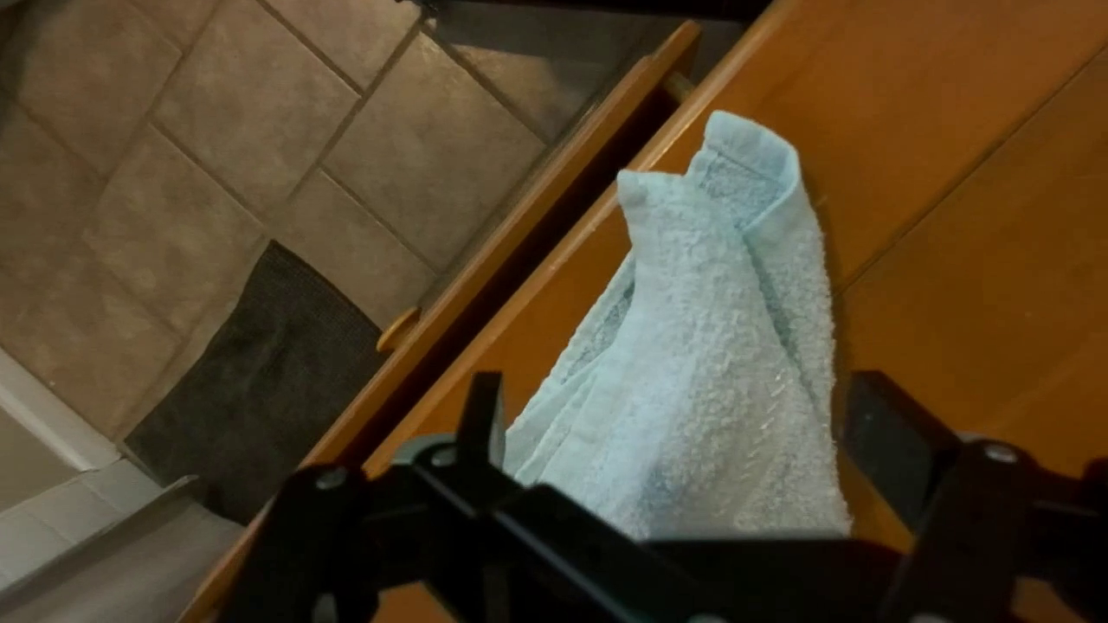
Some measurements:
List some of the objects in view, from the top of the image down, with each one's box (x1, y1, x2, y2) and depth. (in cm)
1. wooden drawer: [364, 0, 1108, 475]; 21.5 cm
2. wooden drawer: [182, 22, 699, 621]; 36.6 cm
3. light blue towel: [505, 112, 849, 538]; 21.5 cm
4. dark gray floor mat: [126, 242, 384, 523]; 126.0 cm

